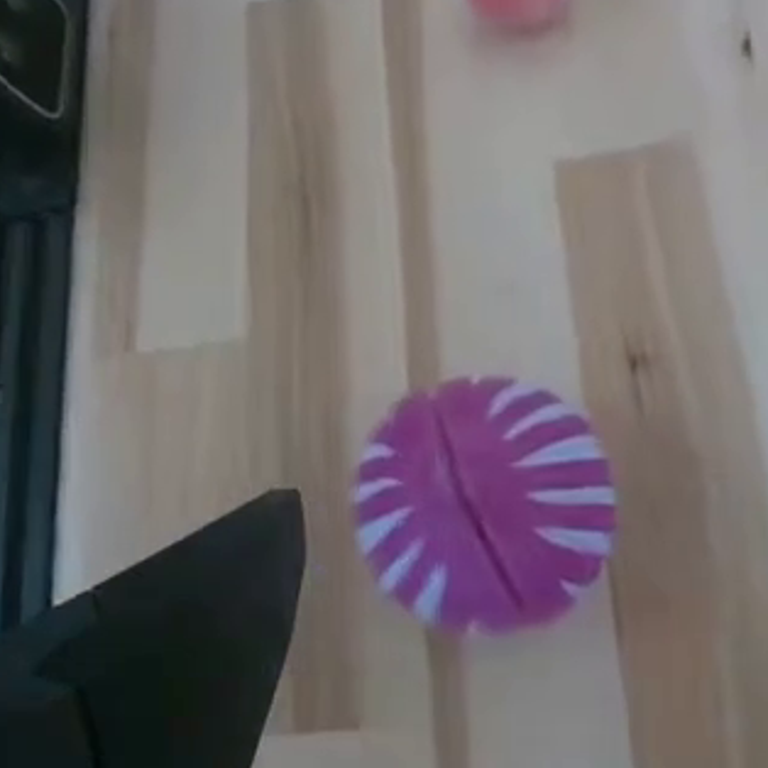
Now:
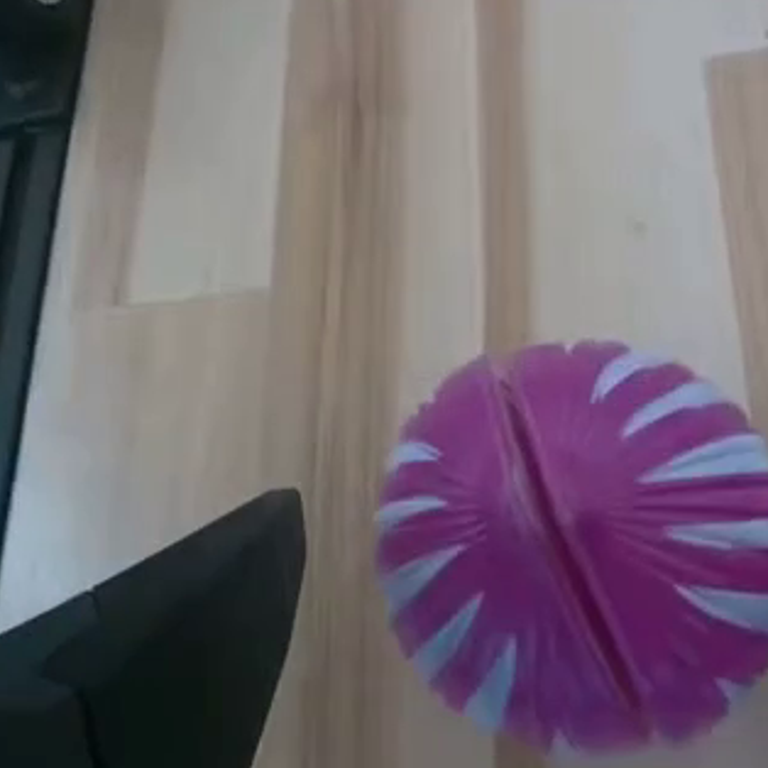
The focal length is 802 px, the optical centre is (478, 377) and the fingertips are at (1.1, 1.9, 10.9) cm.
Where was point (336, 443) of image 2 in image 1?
[305, 446]
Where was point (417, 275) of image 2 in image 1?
[356, 325]
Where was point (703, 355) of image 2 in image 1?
[554, 375]
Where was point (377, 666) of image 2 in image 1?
[349, 588]
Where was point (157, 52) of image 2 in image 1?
[143, 158]
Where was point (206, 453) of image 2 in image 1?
[207, 460]
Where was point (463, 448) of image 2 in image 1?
[408, 448]
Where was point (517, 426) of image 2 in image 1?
[442, 435]
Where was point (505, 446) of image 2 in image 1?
[436, 448]
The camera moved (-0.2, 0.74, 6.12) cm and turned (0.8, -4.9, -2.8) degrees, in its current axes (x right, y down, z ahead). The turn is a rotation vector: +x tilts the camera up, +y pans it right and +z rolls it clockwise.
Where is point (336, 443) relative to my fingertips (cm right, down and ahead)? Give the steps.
Match in image 1: (305, 446)
Lens distortion: small
With the camera's turn undone = (305, 446) rotated by (-0.8, 4.9, 2.8) degrees = (372, 449)
Disparity in x = 372 - 336 = 36 px
Pixels from centre = 372 - 478 = -106 px
Depth = (focal length * move right - pixels from centre * move ahead) / disparity = (802 * (-0.2) - (-106) * 6.12) / 36 = (-160.4 - (-648.72)) / 36 = 488.32 / 36 = 13.6 cm
Right of the camera = (x - centre x) * depth / focal length = (336 - 478) * 13.6 / 802 = -2.4 cm
Down from the camera = (y - centre y) * depth / focal length = (443 - 377) * 13.6 / 802 = 1.1 cm
From the fingertips = (right, down, depth) - fingertips = (-2.4, 1.1, 13.6) - (1.1, 1.9, 10.9) = (-3.5, -0.8, 2.7) cm
Between the fingers? no
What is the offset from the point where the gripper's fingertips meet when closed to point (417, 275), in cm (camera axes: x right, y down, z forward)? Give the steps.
Match in image 1: (356, 325)
Lens distortion: small
With the camera's turn undone = (356, 325) rotated by (-0.8, 4.9, 2.8) degrees = (428, 332)
Disparity in y = 332 - 275 = 57 px
Pixels from centre = 332 - 377 = -45 px
Depth = (focal length * move down - pixels from centre * move ahead) / disparity = (802 * 0.74 - (-45) * 6.12) / 57 = (593.48 - (-275.4)) / 57 = 868.88 / 57 = 15.2 cm
Right of the camera = (x - centre x) * depth / focal length = (417 - 478) * 15.2 / 802 = -1.2 cm
Down from the camera = (y - centre y) * depth / focal length = (275 - 377) * 15.2 / 802 = -1.9 cm
From the fingertips = (right, down, depth) - fingertips = (-1.2, -1.9, 15.2) - (1.1, 1.9, 10.9) = (-2.3, -3.8, 4.3) cm
Between the fingers? no
